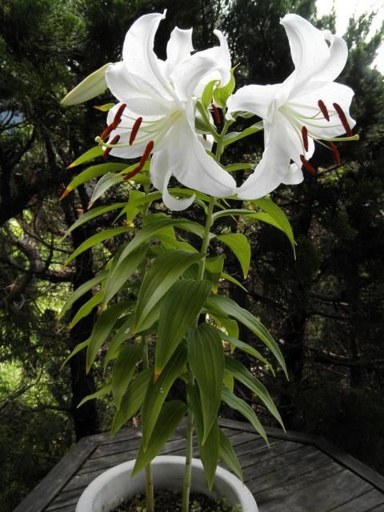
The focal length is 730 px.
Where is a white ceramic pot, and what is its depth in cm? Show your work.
Location: (162, 479)
Opposite edges: (84, 490), (241, 482)
Size in the image = sqrt((241 - 84)^2 + (490 - 482)^2) = 157 px
Real size ≈ 24.5 cm
Depth = focal length * real size / size in the image = 730 * 24.5 / 157 = 113.9 cm
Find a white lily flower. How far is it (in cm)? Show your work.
Location: (164, 110)
Opposite edges: (142, 16), (186, 206)
Size in the image = sqrt((186 - 142)^2 + (206 - 16)^2) = 195 px
Real size ≈ 22.3 cm
Depth = focal length * real size / size in the image = 730 * 22.3 / 195 = 83.5 cm
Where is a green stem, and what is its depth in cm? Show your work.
Location: (191, 378)
Opposite edges: (182, 509), (226, 122)
Size in the image = sqrt((226 - 182)^2 + (509 - 122)^2) = 389 px
Real size ≈ 57.4 cm
Depth = focal length * real size / size in the image = 730 * 57.4 / 389 = 107.7 cm
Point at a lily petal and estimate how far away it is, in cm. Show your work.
Location: (313, 51)
Opposite edges: (288, 14), (332, 79)
Size in the image = sqrt((332 - 288)^2 + (79 - 14)^2) = 78 px
Real size ≈ 8.8 cm
Depth = focal length * real size / size in the image = 730 * 8.8 / 78 = 82.4 cm
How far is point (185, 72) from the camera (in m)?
0.793
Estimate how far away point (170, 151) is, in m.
0.858
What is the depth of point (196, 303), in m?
0.923
